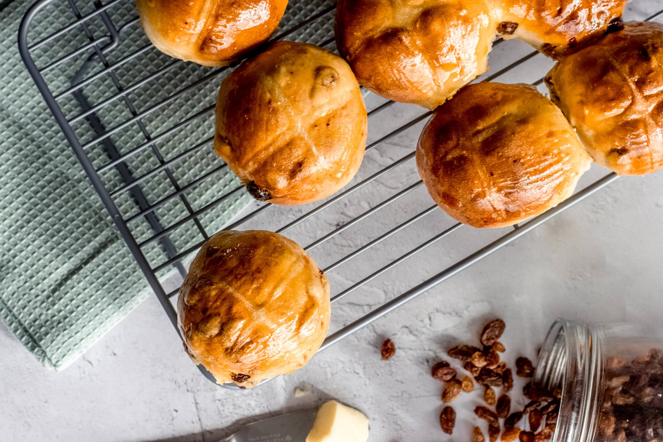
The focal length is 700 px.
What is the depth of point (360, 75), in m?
0.342
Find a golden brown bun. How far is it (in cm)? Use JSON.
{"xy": [498, 155], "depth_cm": 32.4}
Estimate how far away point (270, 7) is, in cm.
33.1
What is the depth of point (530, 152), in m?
0.323
